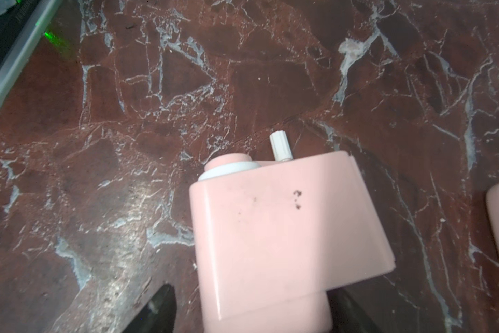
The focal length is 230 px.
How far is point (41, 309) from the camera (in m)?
0.123
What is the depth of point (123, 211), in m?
0.142
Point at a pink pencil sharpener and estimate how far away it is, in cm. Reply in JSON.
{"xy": [290, 237], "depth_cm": 8.9}
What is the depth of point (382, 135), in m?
0.172
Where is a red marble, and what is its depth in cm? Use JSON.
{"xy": [417, 65], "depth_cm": 19.7}
